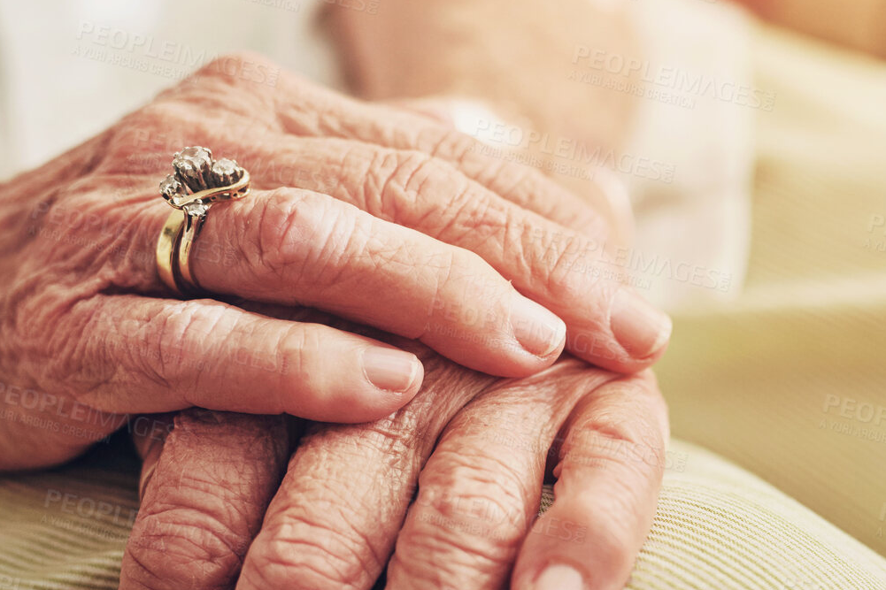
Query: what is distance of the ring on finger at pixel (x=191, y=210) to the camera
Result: 19.4 centimeters.
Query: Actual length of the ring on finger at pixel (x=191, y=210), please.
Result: Looks like 2.4 centimeters.
